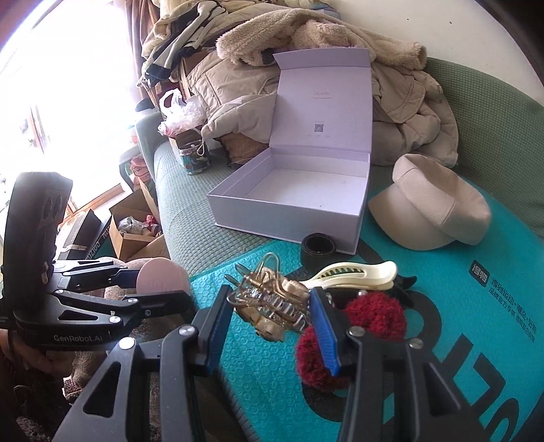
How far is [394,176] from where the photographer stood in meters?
0.27

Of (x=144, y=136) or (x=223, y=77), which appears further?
(x=144, y=136)

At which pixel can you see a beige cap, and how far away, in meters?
[431, 214], 0.208 meters

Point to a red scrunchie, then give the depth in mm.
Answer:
[374, 316], 150 mm

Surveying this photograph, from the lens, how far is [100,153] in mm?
1459

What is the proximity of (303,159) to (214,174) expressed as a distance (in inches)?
9.17

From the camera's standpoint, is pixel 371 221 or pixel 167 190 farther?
pixel 167 190

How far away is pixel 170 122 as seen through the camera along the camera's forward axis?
0.51m

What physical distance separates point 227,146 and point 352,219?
0.46m

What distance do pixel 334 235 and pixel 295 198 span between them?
139mm

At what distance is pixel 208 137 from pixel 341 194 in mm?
328

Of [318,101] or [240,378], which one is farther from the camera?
[318,101]

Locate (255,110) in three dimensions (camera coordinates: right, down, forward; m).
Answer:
(-0.033, -0.277, 0.406)

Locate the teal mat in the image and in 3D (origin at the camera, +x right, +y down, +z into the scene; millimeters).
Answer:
(272, 367), at (2, 123, 167)

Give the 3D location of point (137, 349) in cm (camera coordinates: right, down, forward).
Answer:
(-5.4, 4.7, 6.3)

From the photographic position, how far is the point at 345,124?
1.203 ft

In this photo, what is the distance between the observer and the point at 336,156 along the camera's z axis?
0.39 metres

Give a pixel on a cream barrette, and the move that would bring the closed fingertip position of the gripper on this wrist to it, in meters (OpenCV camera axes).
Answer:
[356, 272], offset (0.080, -0.002, 0.053)

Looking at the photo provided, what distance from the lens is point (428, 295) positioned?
0.19 meters

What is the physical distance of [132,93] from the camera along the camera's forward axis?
1272 mm

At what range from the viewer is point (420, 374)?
0.05m

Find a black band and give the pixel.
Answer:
(318, 249)
